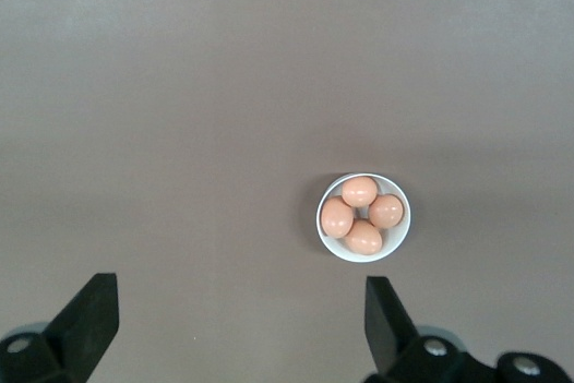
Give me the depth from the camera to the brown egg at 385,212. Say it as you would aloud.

Five hundred thirty-one millimetres

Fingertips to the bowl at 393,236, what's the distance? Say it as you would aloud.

Four hundred twenty-three millimetres

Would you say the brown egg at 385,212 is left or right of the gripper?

Right

